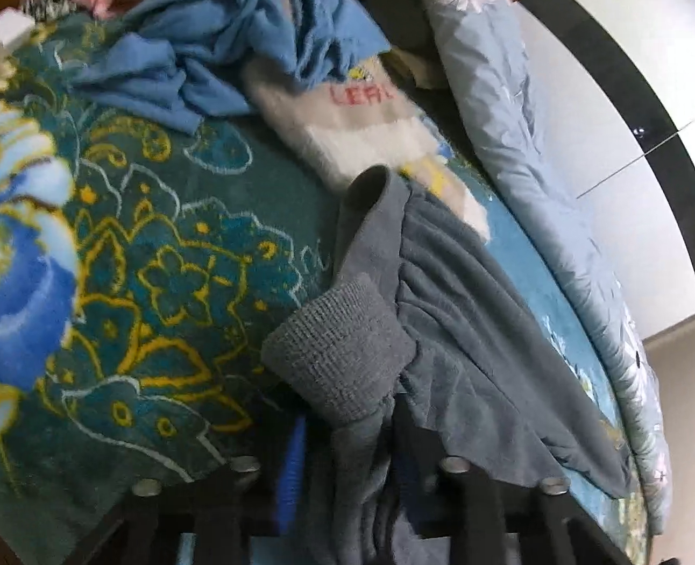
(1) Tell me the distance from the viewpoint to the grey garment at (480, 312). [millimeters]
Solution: I'd estimate 257 mm.
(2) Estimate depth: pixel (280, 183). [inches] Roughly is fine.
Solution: Looks like 9 in.
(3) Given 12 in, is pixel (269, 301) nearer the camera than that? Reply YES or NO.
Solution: YES
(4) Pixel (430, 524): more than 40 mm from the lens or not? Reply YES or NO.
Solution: YES
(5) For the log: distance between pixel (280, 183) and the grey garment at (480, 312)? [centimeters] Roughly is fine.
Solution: Looks like 19 cm.
